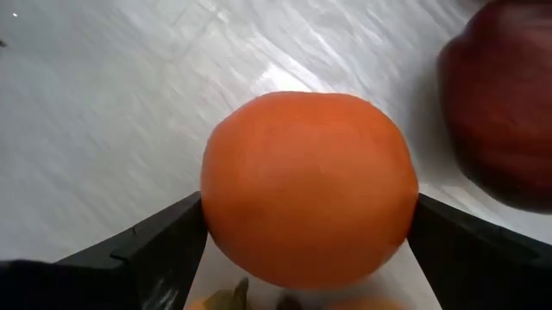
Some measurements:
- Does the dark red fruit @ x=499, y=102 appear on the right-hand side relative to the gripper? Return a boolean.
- True
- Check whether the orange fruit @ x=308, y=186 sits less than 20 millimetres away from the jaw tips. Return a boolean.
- False
